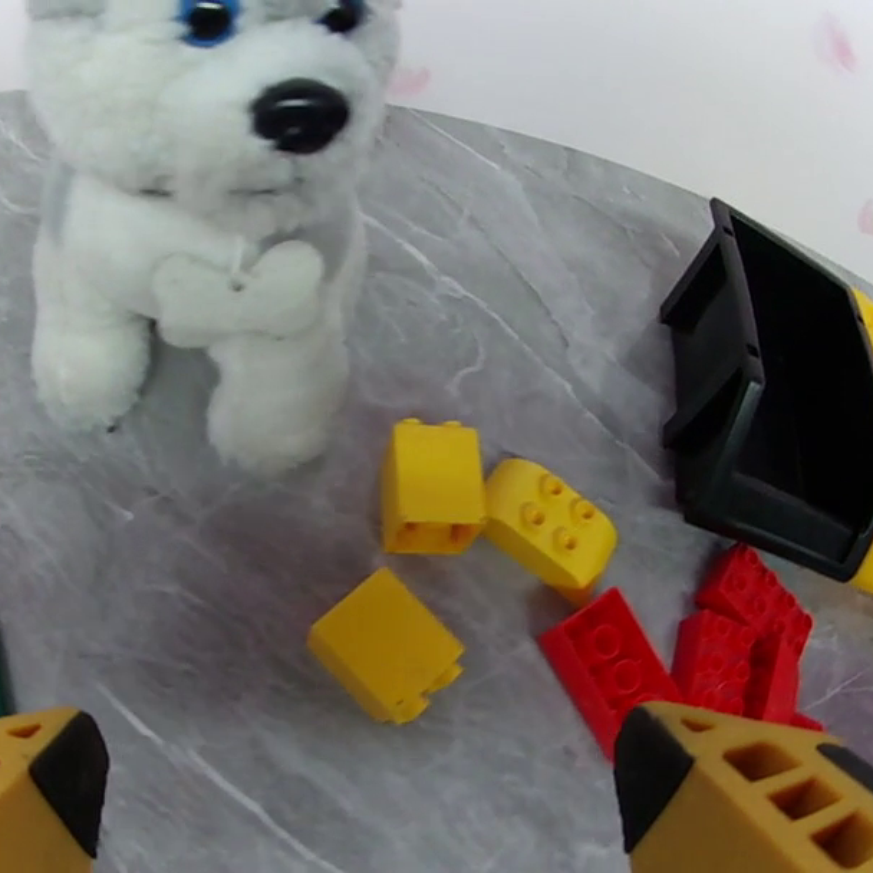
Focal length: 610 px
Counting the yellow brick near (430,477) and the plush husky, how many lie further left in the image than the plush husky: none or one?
none
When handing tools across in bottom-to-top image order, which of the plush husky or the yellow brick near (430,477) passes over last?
the plush husky
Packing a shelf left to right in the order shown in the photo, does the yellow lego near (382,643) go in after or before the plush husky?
after
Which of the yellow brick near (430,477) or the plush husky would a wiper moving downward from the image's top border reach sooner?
the plush husky
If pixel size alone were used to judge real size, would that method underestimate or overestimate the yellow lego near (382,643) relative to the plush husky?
underestimate
